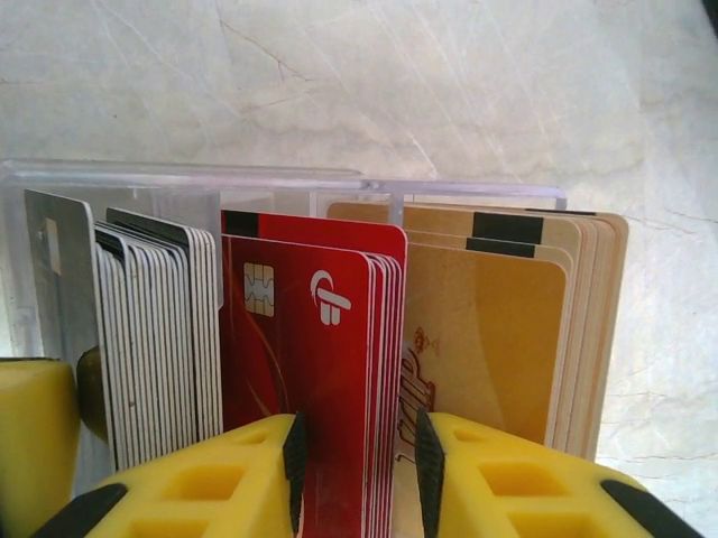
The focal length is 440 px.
Prompt: Find the depth of the surface at column 596, row 508.
Response: ~0.056 meters

Prompt: From where this photo was taken, how far away is the red cards at column 304, row 325?
Response: ~0.085 meters

Prompt: Which is the far one, the surface at column 552, row 457 or the surface at column 49, row 168?
Response: the surface at column 49, row 168

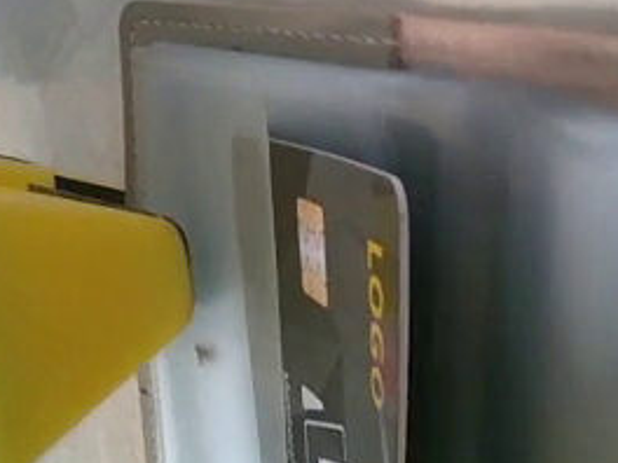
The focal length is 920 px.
Prompt: Find the depth of the dark credit card at column 338, row 330.
Response: ~0.110 meters

Prompt: From where this photo was taken, how far away is the surface at column 572, row 354?
Response: ~0.089 meters

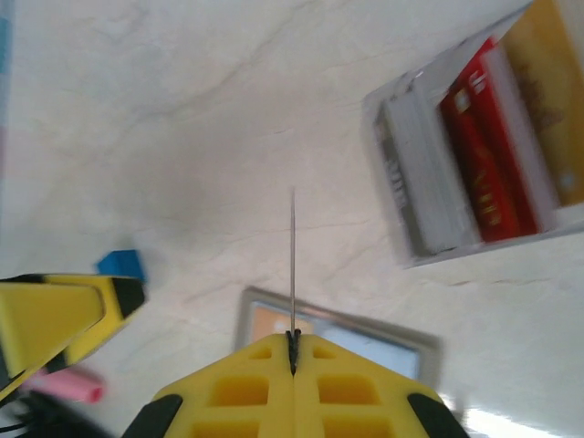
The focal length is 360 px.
Prompt: Find the depth of the card holder at column 374, row 340.
Response: ~0.248 meters

Prompt: From where this photo was taken, how far away is the surface at column 186, row 112?
Response: ~0.350 meters

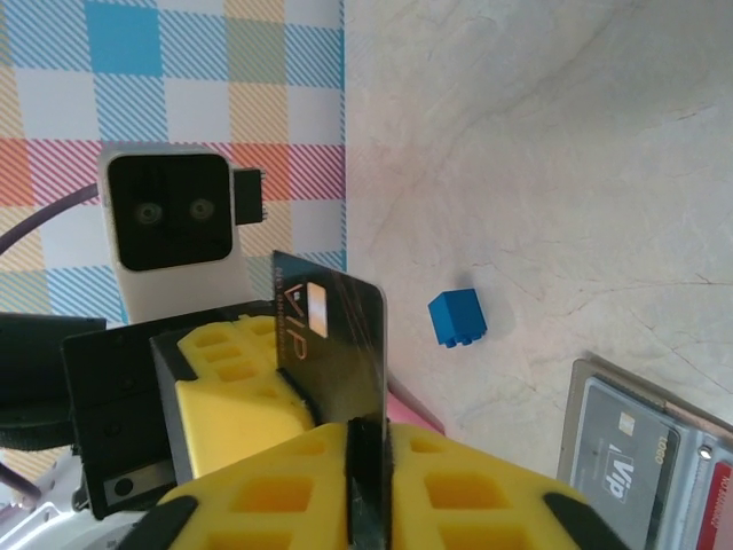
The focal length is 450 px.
Prompt: Find the depth of the surface at column 586, row 104.
Response: ~0.266 meters

Prompt: From where this photo was taken, how far away is the black card at column 332, row 344?
Response: ~0.093 meters

